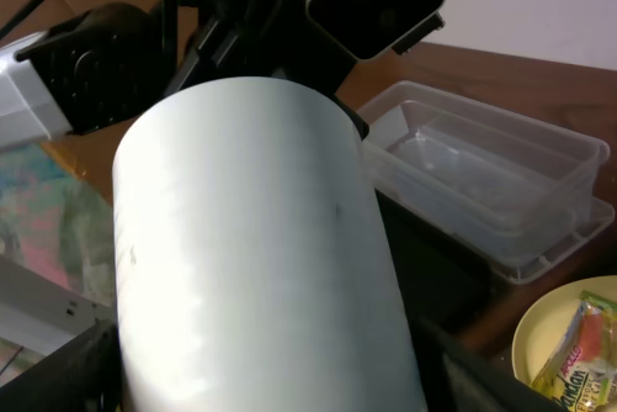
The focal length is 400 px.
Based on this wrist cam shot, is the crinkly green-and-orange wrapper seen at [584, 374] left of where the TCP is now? no
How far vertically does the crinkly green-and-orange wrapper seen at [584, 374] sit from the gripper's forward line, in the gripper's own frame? Just 20.0 cm down.
